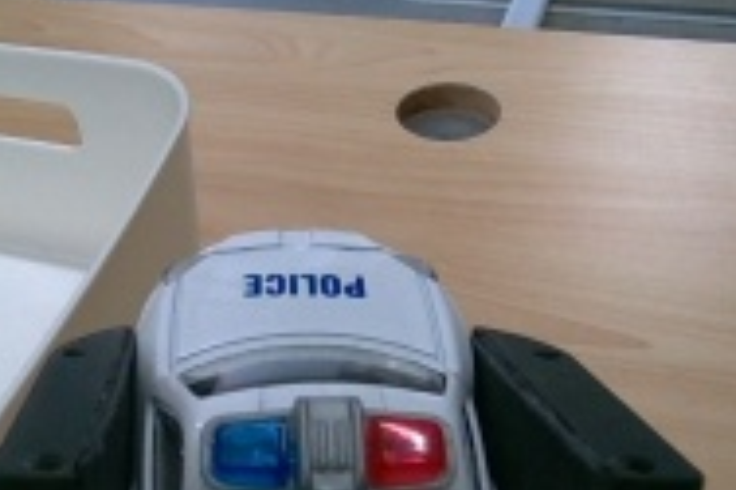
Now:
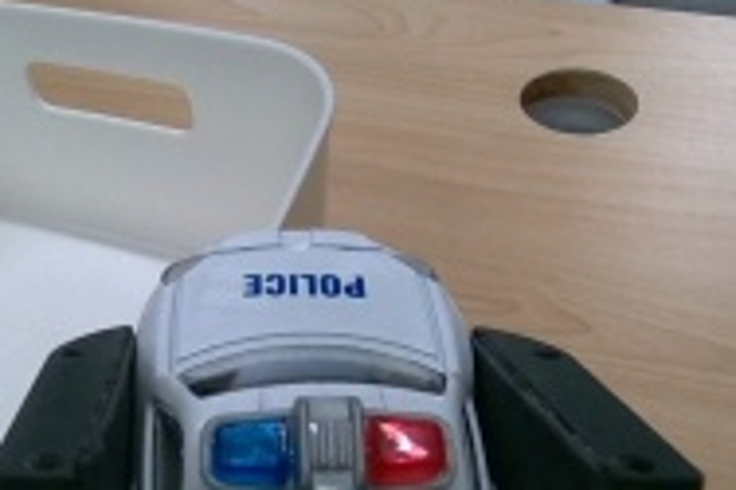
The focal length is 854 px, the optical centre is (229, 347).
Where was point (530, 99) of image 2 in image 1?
[409, 112]
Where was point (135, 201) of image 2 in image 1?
[39, 214]
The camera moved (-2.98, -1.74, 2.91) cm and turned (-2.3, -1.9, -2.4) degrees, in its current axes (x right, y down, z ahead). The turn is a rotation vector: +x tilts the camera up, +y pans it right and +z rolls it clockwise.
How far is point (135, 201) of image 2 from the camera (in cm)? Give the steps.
In image 1: (39, 214)
Lens distortion: small
Corrected for the turn = (39, 214) rotated by (2.3, 1.9, 2.4) degrees = (74, 172)
Parallax in x = 74 - 135 = -61 px
Pixels from centre = 74 - 229 = -155 px
Depth = (focal length * move right - pixels from centre * move ahead) / parallax = (854 * (-2.98) - (-155) * 2.91) / (-61) = (-2544.92 - (-451.05)) / (-61) = -2093.87 / (-61) = 34.3 cm
